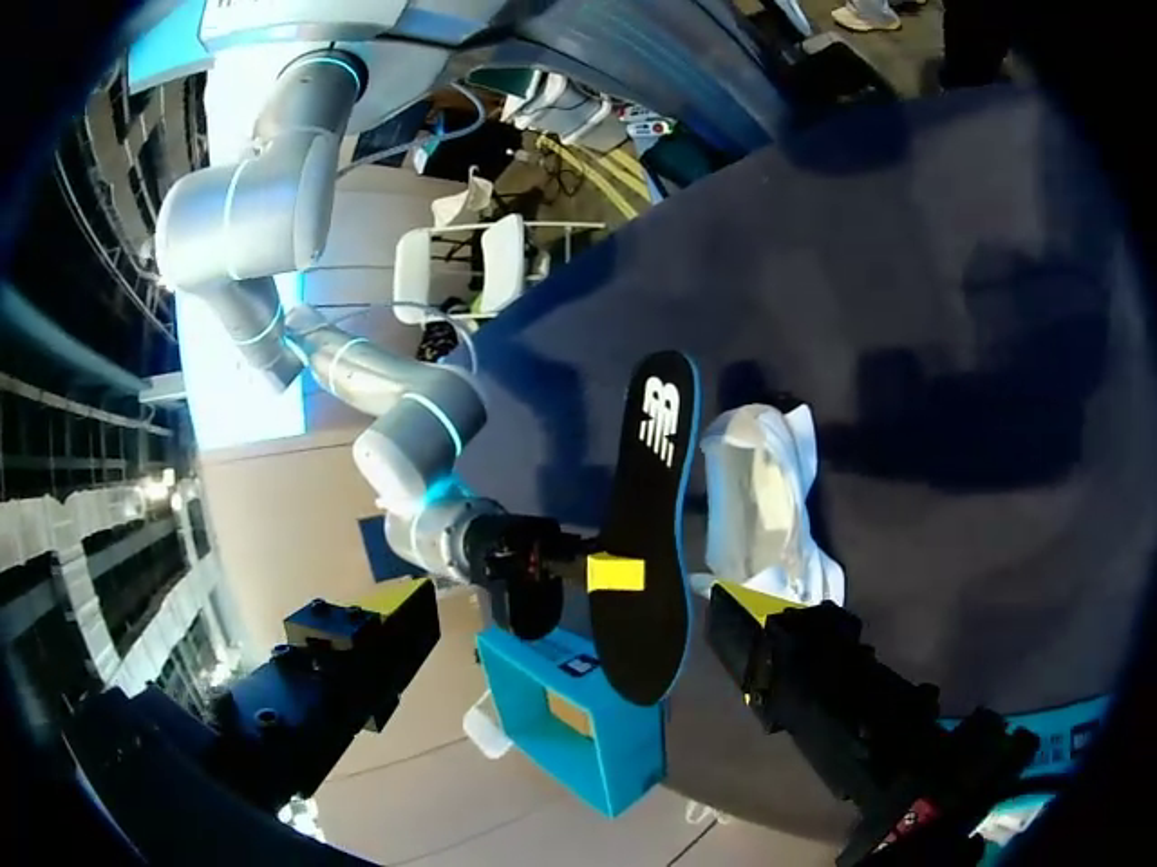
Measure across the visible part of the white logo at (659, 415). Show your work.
Actual size ~ 4.8 cm
Edge pixels: (656, 453), (663, 382)
Apparent size = sqrt((663 - 656)**2 + (453 - 382)**2) = 71 px
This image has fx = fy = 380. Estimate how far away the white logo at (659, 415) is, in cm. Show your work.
Depth = focal length * actual size / apparent size = 380 * 4.8 / 71 = 25.7 cm
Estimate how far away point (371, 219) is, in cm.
175.4
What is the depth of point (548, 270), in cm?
175.8
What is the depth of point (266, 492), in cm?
162.2
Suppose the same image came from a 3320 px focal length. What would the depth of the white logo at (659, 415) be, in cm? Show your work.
Depth = focal length * actual size / apparent size = 3320 * 4.8 / 71 = 224.5 cm
